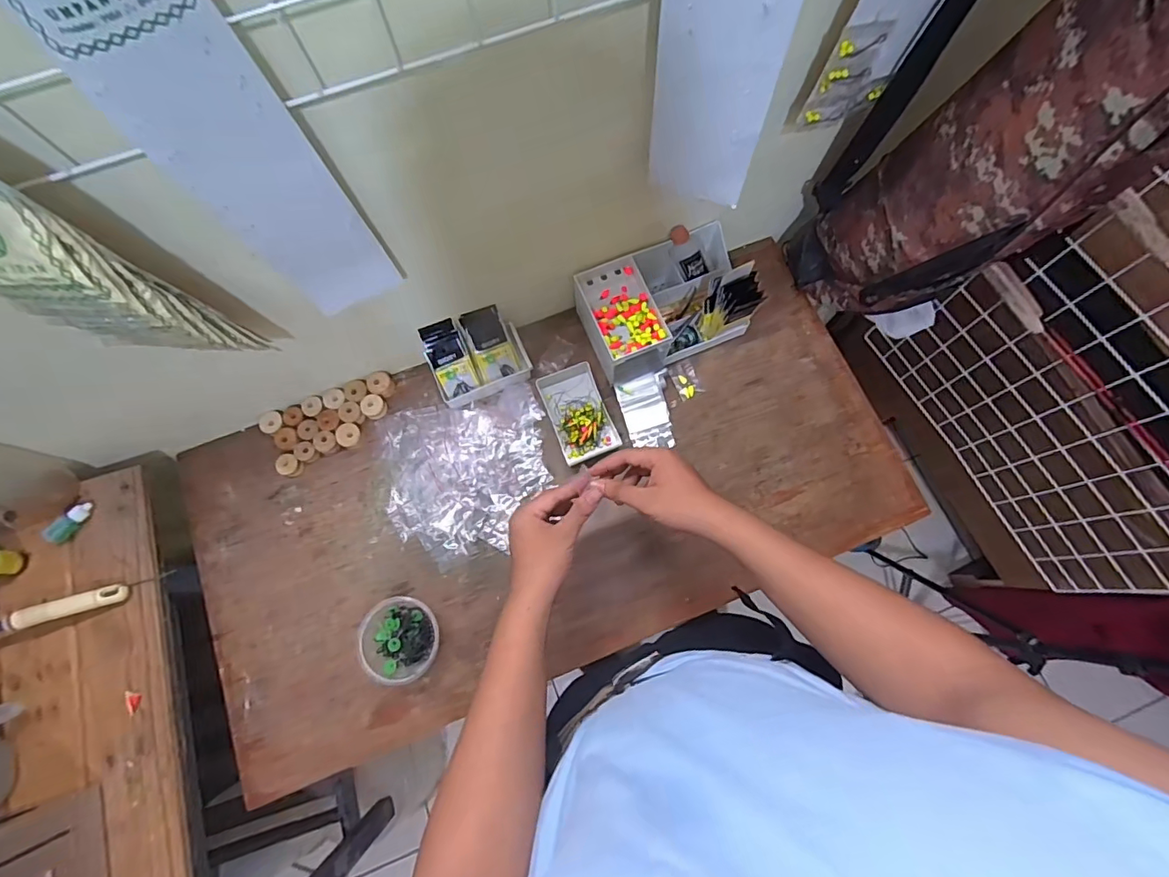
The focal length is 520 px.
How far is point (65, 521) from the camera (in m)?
0.645
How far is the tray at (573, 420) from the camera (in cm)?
76.6
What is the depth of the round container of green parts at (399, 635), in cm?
68.2
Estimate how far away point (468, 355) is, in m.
0.727
